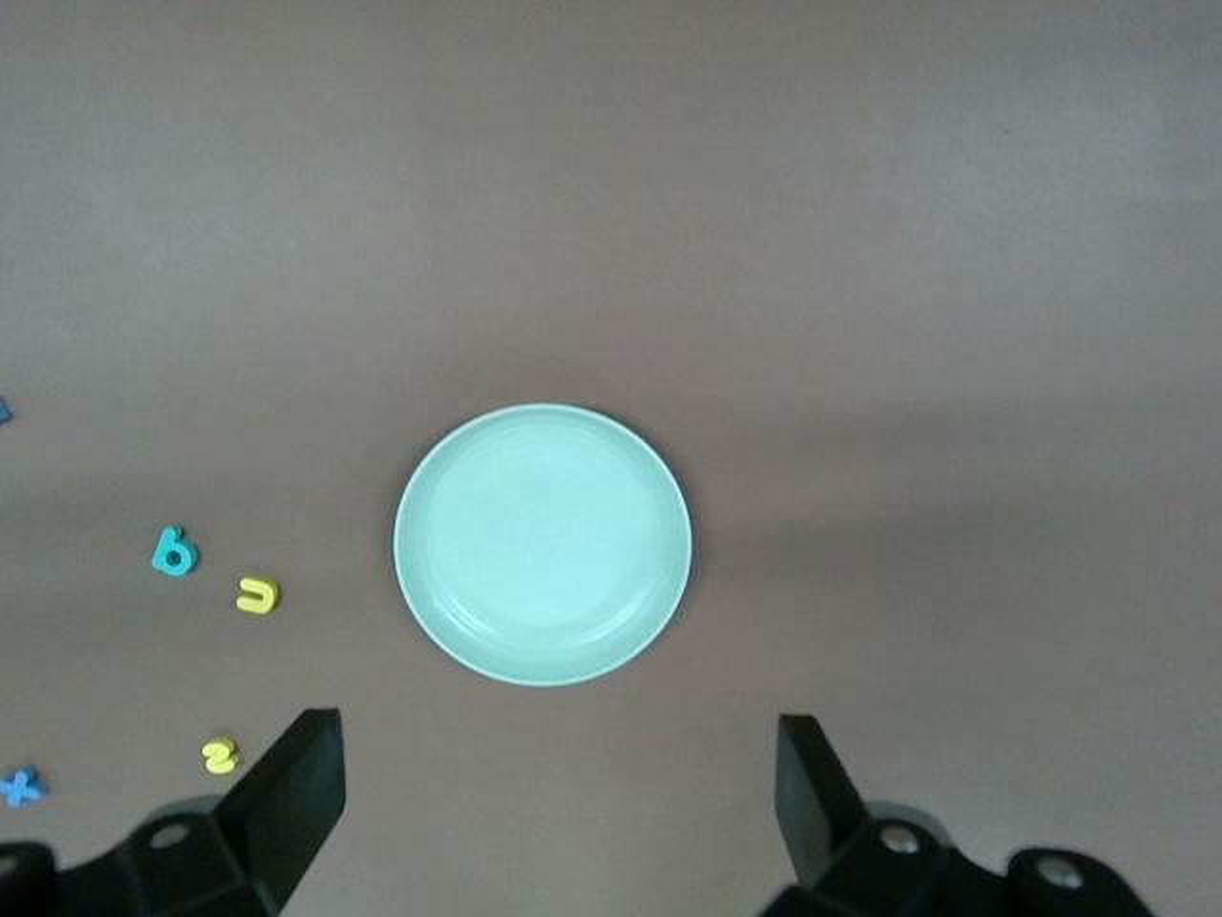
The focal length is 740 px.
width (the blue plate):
198 millimeters
